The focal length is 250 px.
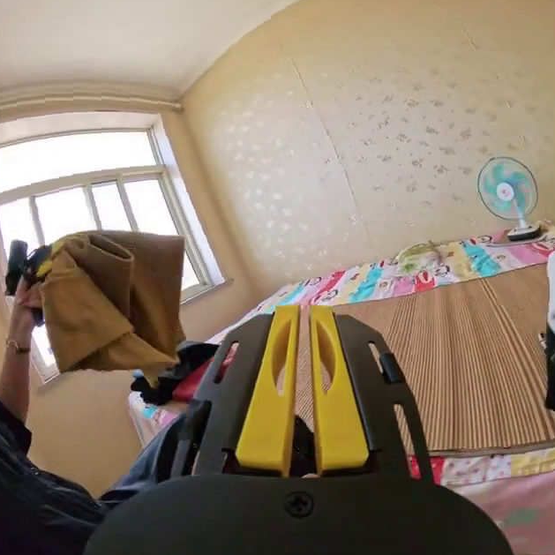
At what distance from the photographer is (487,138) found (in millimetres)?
1265

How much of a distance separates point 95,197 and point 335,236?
2475 millimetres

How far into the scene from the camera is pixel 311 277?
2519mm

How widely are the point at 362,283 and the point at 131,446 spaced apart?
2.275 m

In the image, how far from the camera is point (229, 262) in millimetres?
2887

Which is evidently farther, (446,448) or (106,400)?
(106,400)

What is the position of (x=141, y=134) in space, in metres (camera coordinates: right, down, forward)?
(-1.712, -1.835, 2.648)

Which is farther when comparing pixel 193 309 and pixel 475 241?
pixel 193 309

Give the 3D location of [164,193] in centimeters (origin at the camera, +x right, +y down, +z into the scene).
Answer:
(-135.4, -102.9, 278.2)

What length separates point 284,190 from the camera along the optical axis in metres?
2.399

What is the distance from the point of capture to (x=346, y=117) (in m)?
1.853

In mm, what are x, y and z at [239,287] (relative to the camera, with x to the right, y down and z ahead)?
(-443, 106, 2879)

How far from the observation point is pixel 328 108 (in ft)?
6.244

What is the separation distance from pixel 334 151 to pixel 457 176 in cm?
102.3

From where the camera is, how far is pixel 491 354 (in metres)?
0.470

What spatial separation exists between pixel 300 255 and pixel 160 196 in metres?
1.811

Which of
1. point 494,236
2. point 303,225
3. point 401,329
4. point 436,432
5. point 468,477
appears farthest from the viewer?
point 303,225

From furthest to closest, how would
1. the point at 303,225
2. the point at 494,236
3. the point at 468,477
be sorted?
the point at 303,225, the point at 494,236, the point at 468,477

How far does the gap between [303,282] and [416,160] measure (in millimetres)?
1517

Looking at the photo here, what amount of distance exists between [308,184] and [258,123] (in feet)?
2.819

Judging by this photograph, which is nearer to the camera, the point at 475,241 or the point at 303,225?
the point at 475,241

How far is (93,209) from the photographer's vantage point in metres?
2.130

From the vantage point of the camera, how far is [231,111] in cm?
243.6
